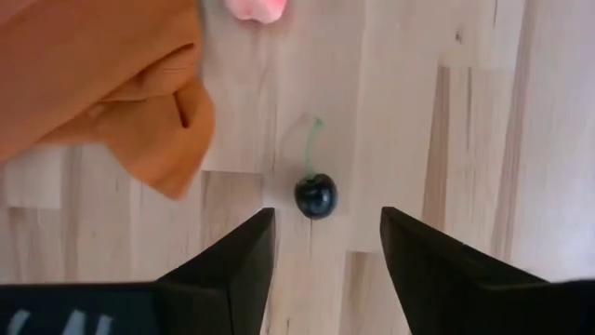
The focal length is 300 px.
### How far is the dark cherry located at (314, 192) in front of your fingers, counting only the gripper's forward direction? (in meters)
0.05 m in the pointing direction.

